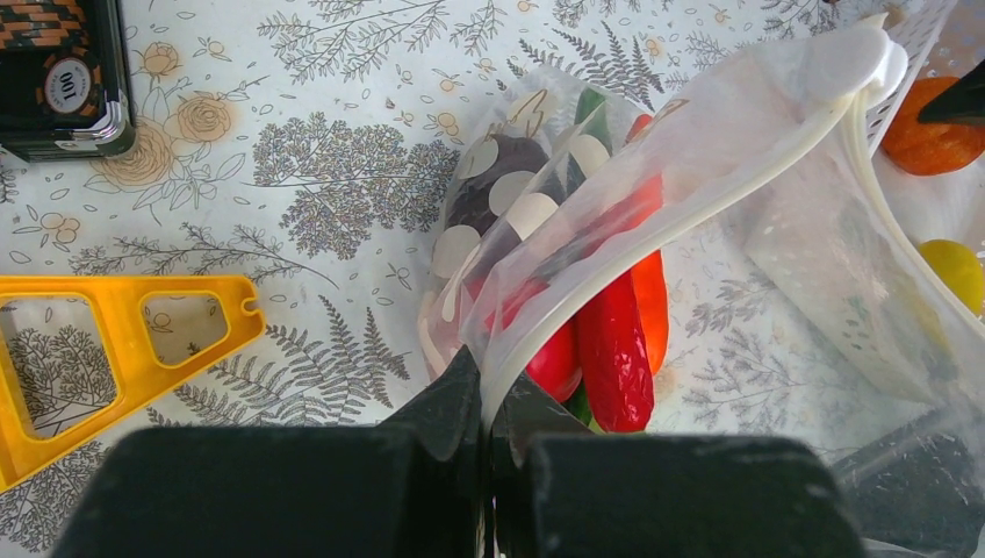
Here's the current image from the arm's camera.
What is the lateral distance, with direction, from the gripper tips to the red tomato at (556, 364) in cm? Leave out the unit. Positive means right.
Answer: +2.9
